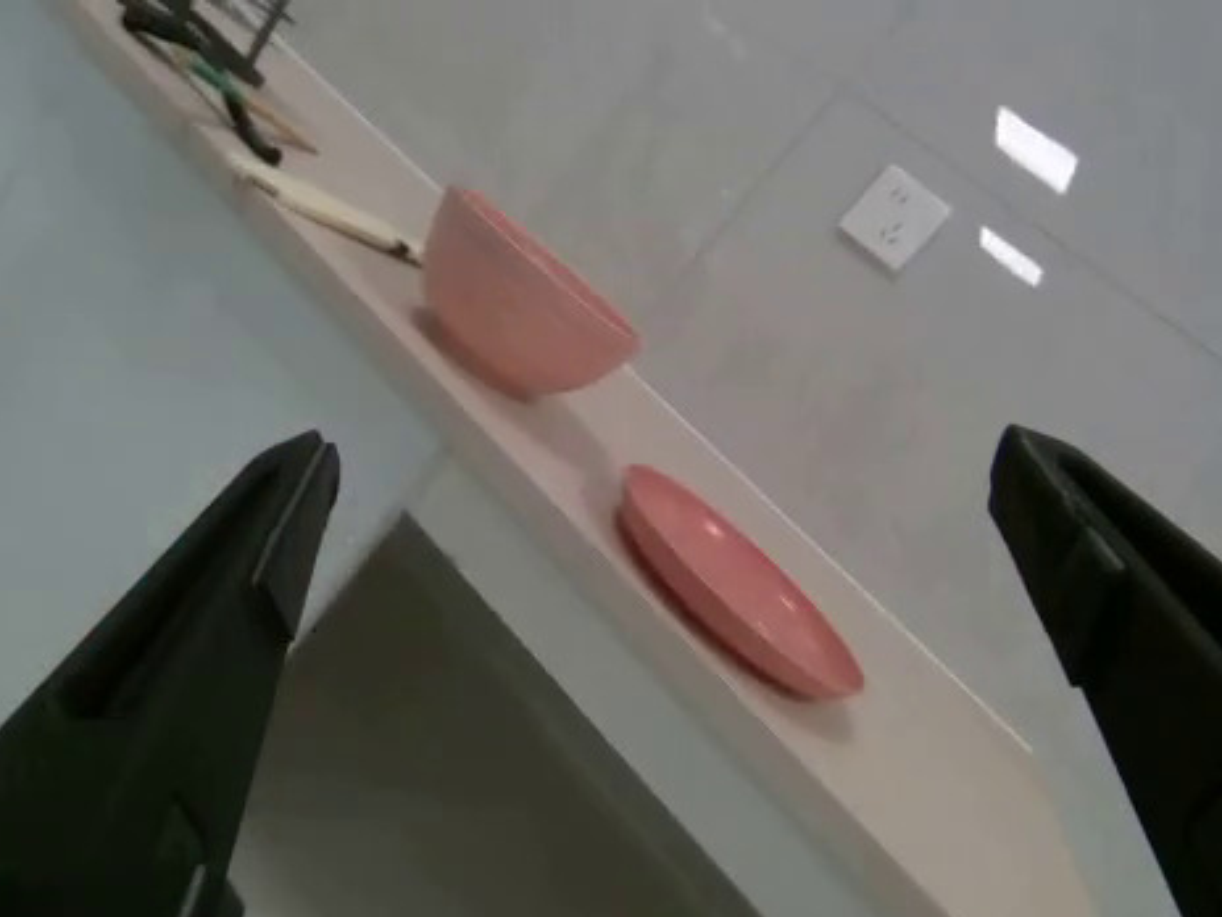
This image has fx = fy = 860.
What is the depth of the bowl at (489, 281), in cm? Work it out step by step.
Actual size ≈ 13.2 cm
Opposite edges: (432, 224), (592, 384)
Size in the image = √((592 - 432)² + (384 - 224)²) = 226 px
Distance from the camera = focal length × actual size / size in the image = 860 × 13.2 / 226 = 50.2 cm
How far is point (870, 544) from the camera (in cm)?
95.1
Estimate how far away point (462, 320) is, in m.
0.49
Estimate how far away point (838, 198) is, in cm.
99.0
